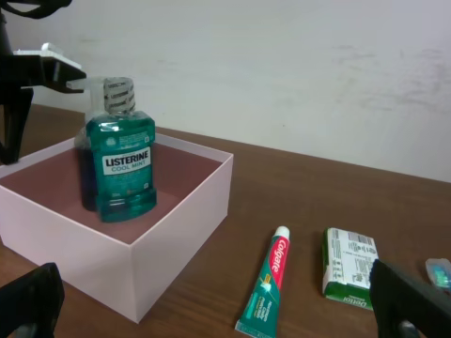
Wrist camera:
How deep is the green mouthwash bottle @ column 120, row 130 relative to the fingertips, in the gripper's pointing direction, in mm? 249
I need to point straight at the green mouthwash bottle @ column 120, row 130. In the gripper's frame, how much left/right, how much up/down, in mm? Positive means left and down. +98, +30
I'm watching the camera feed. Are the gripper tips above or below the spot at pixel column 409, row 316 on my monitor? above
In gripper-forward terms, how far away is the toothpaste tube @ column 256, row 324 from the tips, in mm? 111
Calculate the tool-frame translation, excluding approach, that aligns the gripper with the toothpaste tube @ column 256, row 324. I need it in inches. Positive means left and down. -1.6, +6.3
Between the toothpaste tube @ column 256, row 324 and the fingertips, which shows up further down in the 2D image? the toothpaste tube @ column 256, row 324
